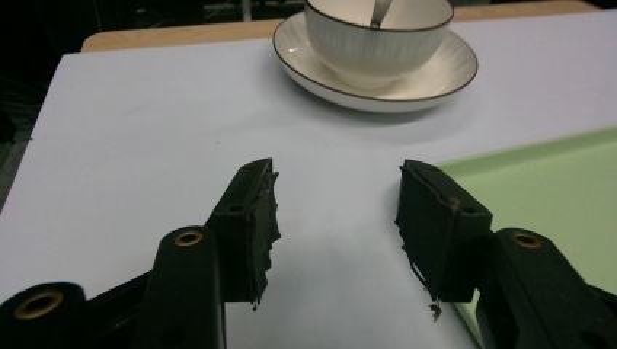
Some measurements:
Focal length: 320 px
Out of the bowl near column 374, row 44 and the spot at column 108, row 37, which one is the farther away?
spot at column 108, row 37

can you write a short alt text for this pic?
a black robot gripper reaches over a white tabletop with a bowl on a saucer and a pale green tray.

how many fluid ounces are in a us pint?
there are 16 us fluid ounces in a us pint.

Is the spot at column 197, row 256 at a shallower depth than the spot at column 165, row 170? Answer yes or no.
Yes

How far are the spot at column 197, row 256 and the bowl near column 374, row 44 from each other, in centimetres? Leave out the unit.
19.3

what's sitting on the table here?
bowl, saucer, spoon, green tray

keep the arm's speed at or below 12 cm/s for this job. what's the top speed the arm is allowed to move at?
the arm can go at most 12 cm/s.

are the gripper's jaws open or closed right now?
the jaws are open, with a clear gap between them.

